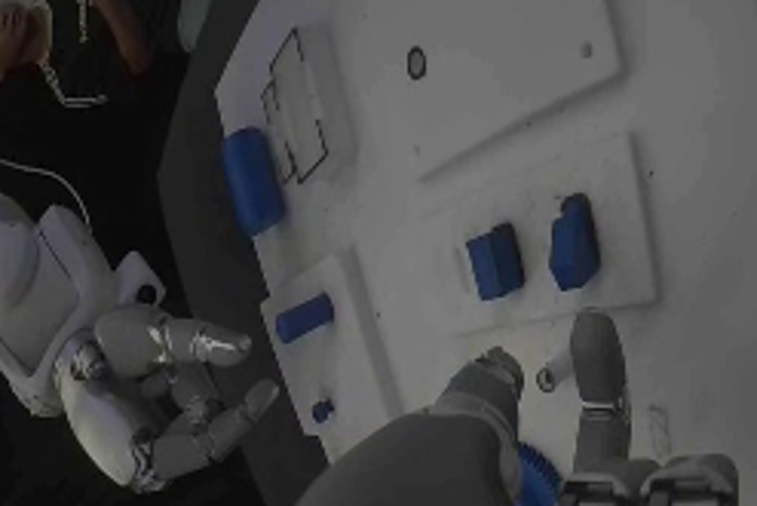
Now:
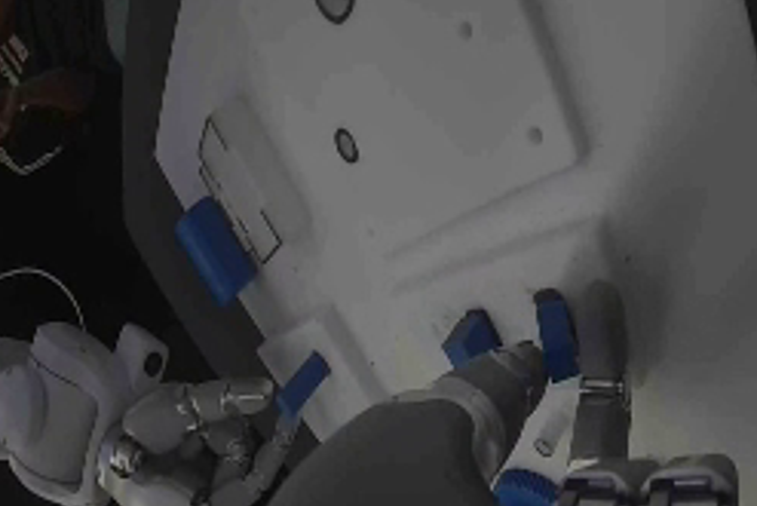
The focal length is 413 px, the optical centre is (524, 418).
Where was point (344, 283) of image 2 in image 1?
[372, 220]
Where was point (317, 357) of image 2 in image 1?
[323, 298]
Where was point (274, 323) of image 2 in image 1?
[286, 271]
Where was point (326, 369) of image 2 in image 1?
[329, 314]
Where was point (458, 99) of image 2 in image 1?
[526, 23]
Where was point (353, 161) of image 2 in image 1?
[419, 77]
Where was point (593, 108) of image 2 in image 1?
[634, 46]
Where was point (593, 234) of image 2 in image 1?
[622, 147]
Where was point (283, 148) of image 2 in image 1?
[350, 79]
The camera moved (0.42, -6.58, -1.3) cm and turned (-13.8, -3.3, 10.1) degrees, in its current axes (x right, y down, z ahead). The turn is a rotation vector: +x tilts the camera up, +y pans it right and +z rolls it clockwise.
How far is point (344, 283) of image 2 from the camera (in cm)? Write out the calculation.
In image 1: (372, 220)
Lens distortion: too large to triangulate
Depth by eye: about 20.9 cm
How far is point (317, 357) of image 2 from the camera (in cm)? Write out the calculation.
In image 1: (323, 298)
Lens distortion: too large to triangulate
Depth by eye: about 24.6 cm
